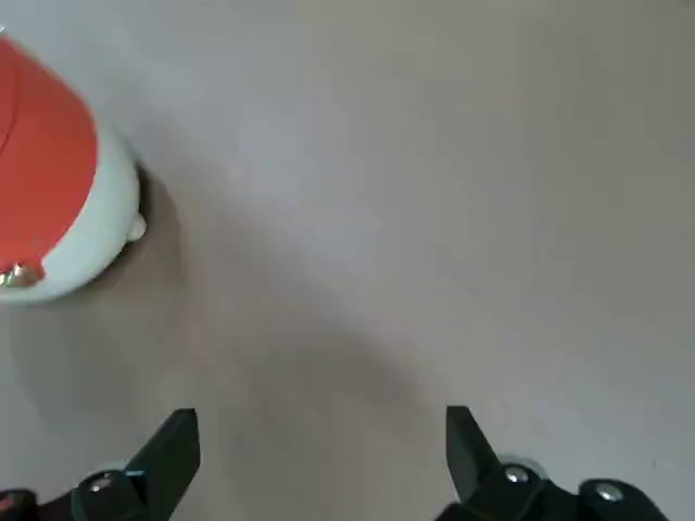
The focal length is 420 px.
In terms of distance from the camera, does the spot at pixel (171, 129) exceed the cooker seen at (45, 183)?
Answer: Yes
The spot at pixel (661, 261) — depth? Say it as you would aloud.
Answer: Twenty-eight centimetres
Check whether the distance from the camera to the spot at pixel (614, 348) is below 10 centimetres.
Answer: No
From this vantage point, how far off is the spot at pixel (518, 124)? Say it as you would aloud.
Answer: Thirty-four centimetres
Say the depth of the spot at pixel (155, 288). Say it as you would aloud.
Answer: Thirty-seven centimetres
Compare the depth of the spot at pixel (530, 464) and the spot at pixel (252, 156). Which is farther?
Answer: The spot at pixel (252, 156)
